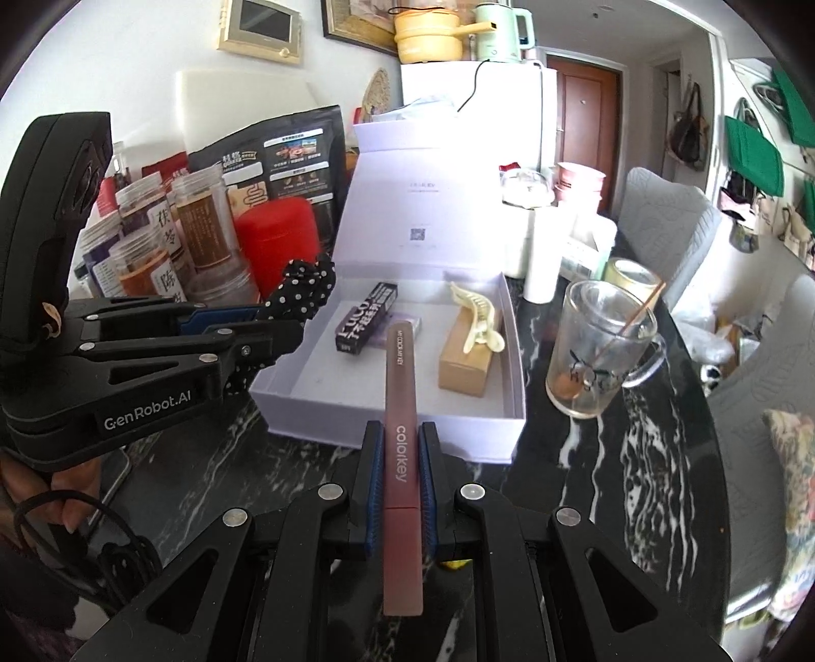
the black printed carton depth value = 33.7 cm
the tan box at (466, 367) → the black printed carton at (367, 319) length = 12.4 cm
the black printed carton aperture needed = 3.9 cm
